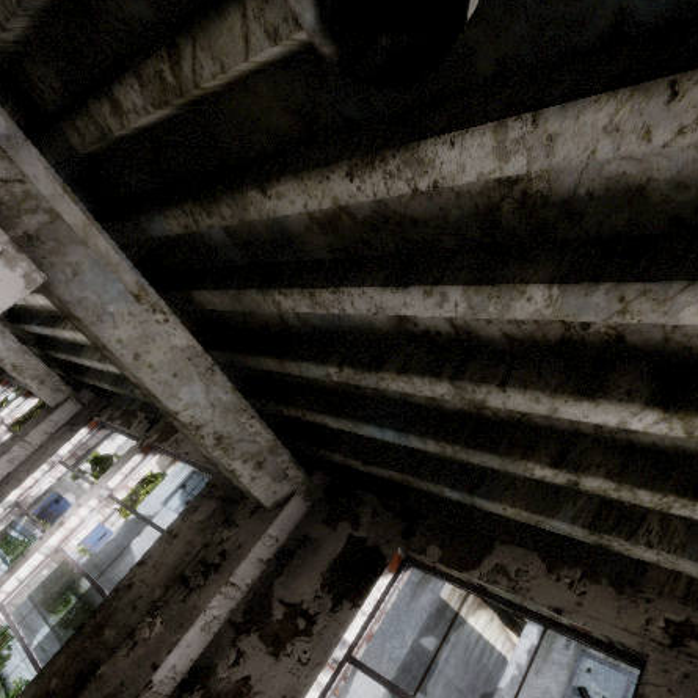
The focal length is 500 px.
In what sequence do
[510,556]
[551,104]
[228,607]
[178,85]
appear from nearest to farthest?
[551,104] → [178,85] → [510,556] → [228,607]

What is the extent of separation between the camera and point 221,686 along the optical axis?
337 cm

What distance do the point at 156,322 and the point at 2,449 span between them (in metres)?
6.64

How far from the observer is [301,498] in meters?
4.27

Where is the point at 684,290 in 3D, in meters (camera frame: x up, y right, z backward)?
(0.16, 0.94, -1.36)

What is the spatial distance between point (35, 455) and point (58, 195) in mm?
6569

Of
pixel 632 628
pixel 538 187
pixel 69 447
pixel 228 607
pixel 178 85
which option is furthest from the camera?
pixel 69 447

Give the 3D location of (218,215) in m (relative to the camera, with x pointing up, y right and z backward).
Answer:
(0.62, -0.61, -2.57)

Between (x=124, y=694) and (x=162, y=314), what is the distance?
2680 mm

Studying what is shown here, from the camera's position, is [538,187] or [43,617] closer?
[538,187]

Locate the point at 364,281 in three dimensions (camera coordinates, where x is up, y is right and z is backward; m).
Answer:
(0.28, 0.08, -2.27)

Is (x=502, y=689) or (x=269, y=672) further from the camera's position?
(x=502, y=689)

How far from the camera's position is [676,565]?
2.22m

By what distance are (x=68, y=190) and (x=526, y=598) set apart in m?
3.50

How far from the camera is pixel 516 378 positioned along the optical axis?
2.10 meters

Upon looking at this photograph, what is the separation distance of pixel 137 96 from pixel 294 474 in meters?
2.82

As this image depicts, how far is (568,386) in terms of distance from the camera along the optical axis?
1928 mm

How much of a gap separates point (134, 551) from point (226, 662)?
2107 cm

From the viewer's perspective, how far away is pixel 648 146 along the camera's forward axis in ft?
3.95

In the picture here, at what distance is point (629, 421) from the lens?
180 centimetres

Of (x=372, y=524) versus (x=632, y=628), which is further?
(x=372, y=524)

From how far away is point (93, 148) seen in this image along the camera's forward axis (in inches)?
115

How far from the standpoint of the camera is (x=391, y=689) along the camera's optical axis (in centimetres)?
291
